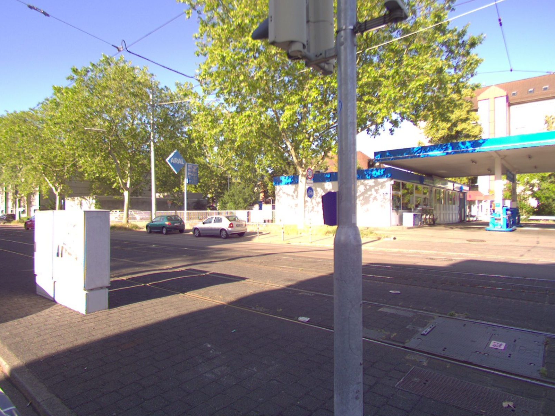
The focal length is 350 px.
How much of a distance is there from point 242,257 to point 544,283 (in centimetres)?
695

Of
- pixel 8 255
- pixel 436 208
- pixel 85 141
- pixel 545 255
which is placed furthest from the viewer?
pixel 436 208

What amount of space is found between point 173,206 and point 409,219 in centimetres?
3854

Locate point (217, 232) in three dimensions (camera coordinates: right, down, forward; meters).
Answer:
(-3.77, 1.46, 21.44)

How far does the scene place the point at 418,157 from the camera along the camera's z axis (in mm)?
22149

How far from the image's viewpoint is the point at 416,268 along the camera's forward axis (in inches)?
339

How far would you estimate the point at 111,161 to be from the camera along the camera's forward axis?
35294mm

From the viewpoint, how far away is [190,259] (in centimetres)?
996

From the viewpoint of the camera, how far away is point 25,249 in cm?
1346

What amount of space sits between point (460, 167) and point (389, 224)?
30.3 ft

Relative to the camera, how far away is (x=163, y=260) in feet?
32.5

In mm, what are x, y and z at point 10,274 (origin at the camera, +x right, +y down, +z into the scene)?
(-6096, 1488, 7523)

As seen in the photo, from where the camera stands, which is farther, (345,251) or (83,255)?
(345,251)

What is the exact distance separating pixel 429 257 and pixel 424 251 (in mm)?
2361

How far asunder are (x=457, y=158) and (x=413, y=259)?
15.1 metres

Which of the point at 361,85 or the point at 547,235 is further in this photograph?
the point at 547,235

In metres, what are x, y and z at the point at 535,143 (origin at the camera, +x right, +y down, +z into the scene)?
(13.12, -3.20, 18.59)

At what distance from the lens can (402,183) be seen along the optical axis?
25012 millimetres

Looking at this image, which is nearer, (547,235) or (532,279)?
(532,279)

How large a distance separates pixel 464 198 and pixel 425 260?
36.4 meters

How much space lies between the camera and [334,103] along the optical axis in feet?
6.18

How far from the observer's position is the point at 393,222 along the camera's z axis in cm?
2366

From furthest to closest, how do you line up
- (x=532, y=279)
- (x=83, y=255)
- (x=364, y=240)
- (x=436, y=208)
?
(x=436, y=208), (x=364, y=240), (x=532, y=279), (x=83, y=255)
